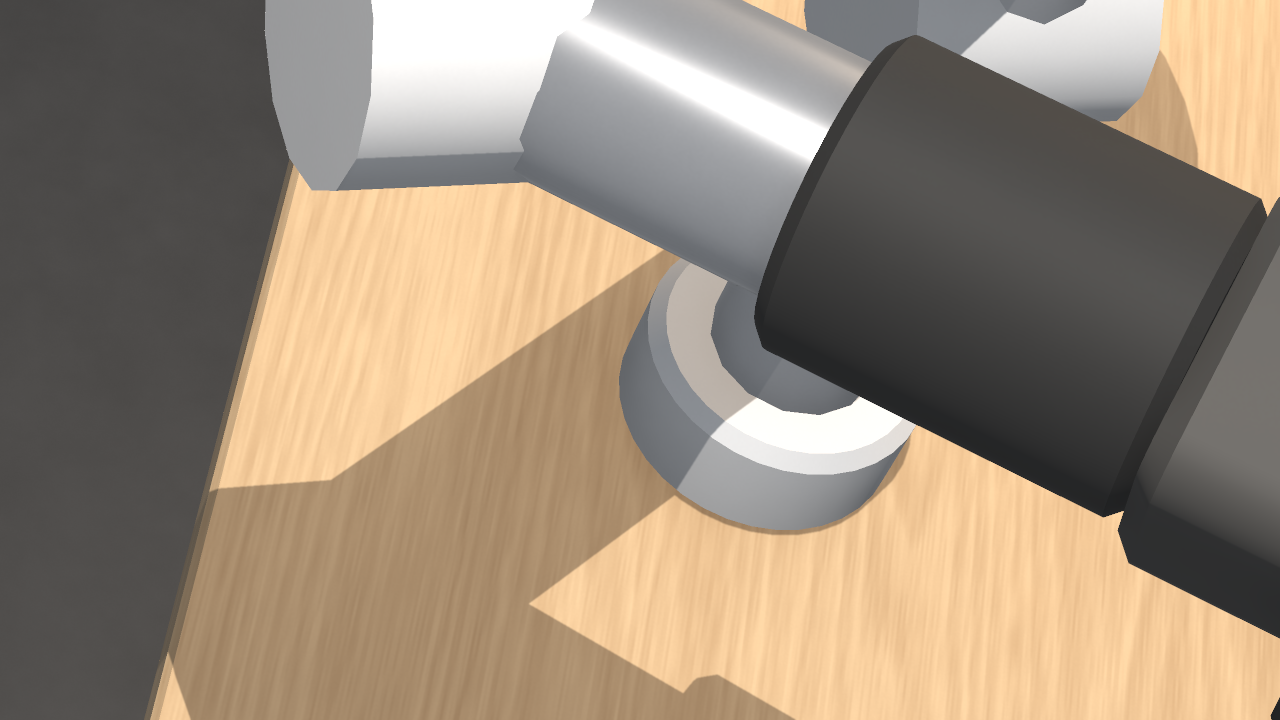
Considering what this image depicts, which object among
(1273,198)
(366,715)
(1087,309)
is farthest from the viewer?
(1273,198)

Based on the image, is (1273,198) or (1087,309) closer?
(1087,309)

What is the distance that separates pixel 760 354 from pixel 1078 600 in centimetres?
12.2

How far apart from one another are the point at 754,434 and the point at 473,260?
0.104 m

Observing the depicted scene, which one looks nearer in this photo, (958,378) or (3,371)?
(958,378)

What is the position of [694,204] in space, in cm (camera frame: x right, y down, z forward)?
(1.0, -2.7, 67.3)

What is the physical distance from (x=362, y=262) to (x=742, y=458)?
12.3 centimetres

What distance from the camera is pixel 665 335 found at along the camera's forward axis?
1023 mm

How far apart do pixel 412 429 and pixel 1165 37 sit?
31.1 centimetres

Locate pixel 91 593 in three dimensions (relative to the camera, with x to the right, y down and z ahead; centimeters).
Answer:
(-28.8, 12.3, 200.8)

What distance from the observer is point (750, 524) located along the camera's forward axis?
1.032 m

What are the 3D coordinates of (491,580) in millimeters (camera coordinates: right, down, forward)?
(-39, 58, 1002)

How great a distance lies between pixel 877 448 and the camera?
1.023 meters

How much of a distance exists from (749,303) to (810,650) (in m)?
0.095

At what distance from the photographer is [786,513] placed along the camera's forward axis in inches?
40.49

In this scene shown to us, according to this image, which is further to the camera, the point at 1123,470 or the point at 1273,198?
the point at 1273,198

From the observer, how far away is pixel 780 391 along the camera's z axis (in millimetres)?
1014

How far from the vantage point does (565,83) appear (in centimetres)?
67.4

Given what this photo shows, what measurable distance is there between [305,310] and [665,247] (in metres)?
0.359

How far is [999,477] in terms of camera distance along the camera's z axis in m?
1.074

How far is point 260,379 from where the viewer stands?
1018 mm

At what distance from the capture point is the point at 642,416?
1031mm

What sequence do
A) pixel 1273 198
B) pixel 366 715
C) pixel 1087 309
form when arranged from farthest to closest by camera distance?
1. pixel 1273 198
2. pixel 366 715
3. pixel 1087 309
